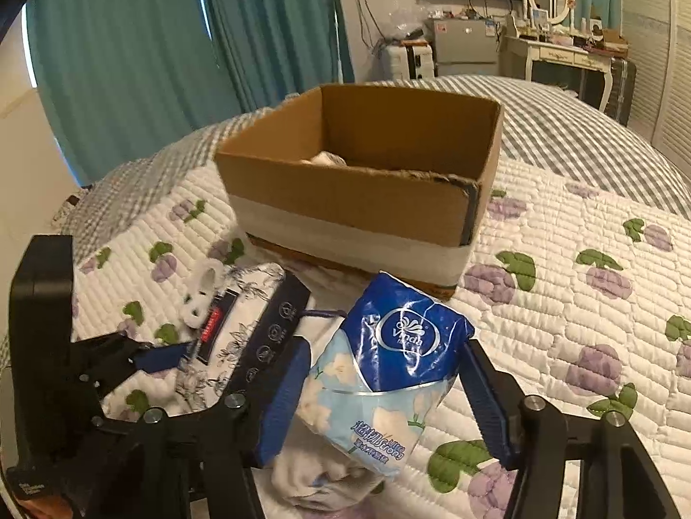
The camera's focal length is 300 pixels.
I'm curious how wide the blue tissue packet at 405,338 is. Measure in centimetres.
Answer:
4.9 centimeters
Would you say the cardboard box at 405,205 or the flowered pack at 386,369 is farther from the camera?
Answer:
the cardboard box
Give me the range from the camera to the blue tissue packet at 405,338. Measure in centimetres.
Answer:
11.3 centimeters
